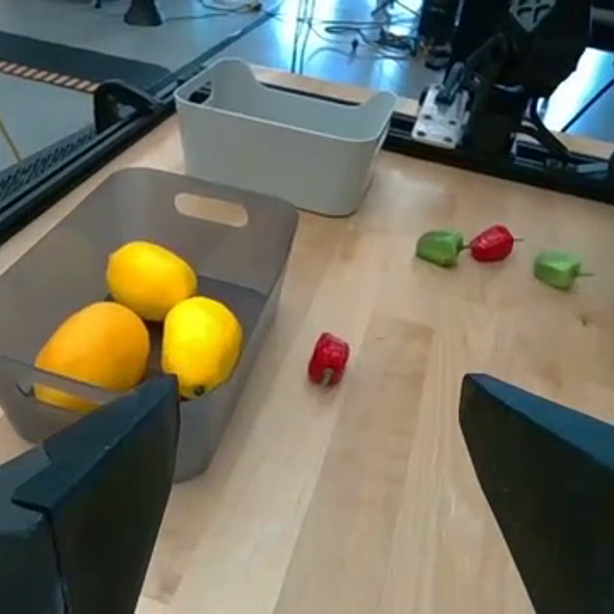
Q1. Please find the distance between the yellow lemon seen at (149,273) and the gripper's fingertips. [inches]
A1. approx. 10.7 in

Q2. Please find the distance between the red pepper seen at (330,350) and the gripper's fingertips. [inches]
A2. approx. 9.8 in

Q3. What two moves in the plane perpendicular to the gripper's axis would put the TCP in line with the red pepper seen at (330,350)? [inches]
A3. right 1.0 in / down 3.5 in

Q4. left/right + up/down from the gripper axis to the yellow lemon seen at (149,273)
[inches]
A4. left 3.6 in / down 1.7 in

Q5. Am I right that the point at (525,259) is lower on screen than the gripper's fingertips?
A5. no

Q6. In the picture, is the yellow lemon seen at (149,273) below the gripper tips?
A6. no

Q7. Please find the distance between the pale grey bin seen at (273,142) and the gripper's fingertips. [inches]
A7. approx. 16.2 in

